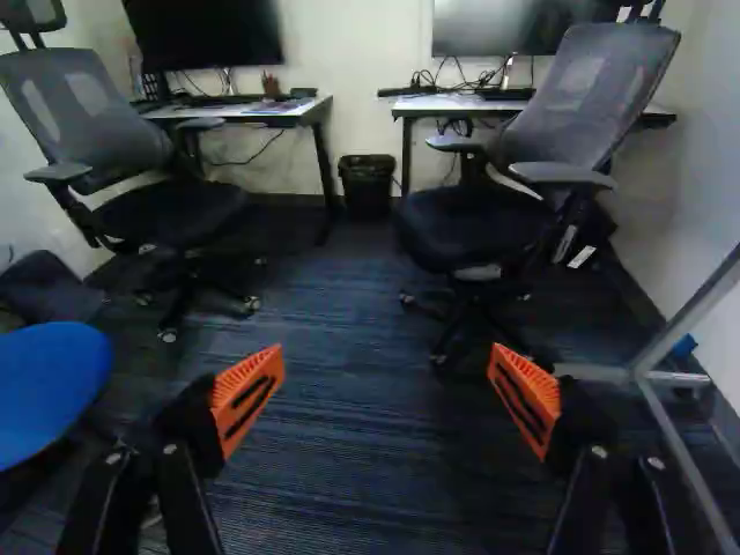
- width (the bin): 1.0 ft.
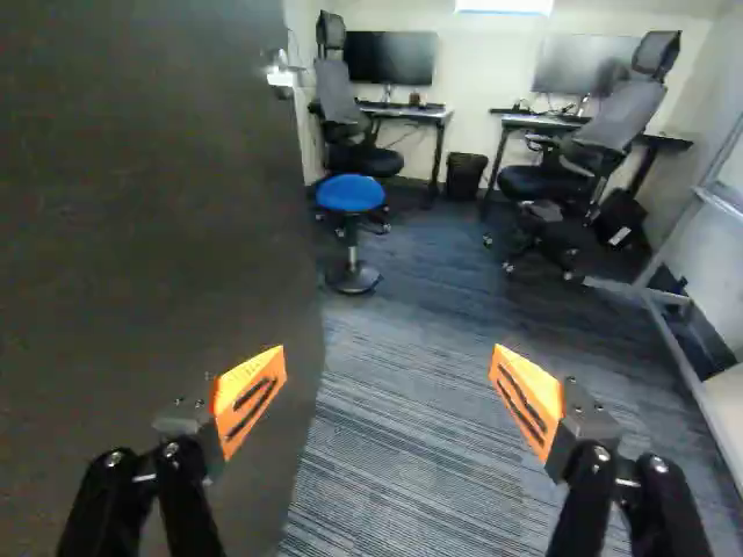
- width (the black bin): 1.0 ft.
